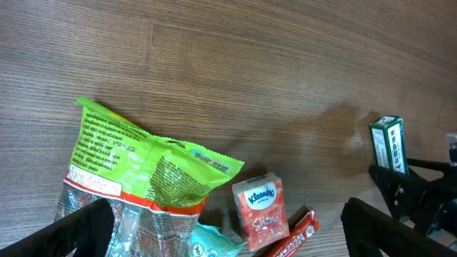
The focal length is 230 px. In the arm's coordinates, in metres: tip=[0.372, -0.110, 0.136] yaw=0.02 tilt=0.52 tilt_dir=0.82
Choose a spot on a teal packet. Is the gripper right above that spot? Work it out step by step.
Teal packet: at (210, 245)
Spot straight below the gripper: (180, 157)
Error right in the image ≈ 0.031 m
Error up in the image ≈ -0.095 m
Image right, in the arm's axes = (cos(yaw), sin(yaw)) = (cos(0.02), sin(0.02)) = (1.000, 0.020)
Image up, in the arm's axes = (-sin(yaw), cos(yaw)) = (-0.020, 1.000)
Move = error right × image right + error up × image up = 0.031 × (1.000, 0.020) + (-0.095) × (-0.020, 1.000) = (0.033, -0.094) m
New position = tip + move = (0.372, -0.110) + (0.033, -0.094) = (0.405, -0.204) m
Distance to move = √(0.033² + (-0.094)²) = 0.100 m
Lined up (within 0.02 m)? 0.100 ≥ 0.02, so no
